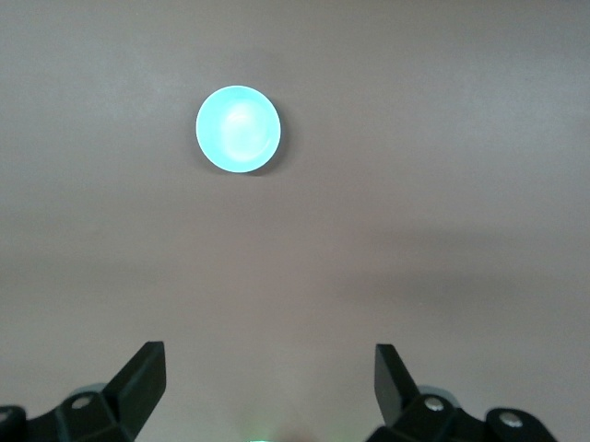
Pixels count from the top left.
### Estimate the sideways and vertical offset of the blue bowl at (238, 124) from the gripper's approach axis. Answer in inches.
left by 3.0 inches, up by 6.4 inches

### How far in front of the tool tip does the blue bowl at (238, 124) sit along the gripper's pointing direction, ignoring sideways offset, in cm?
39.9 centimeters

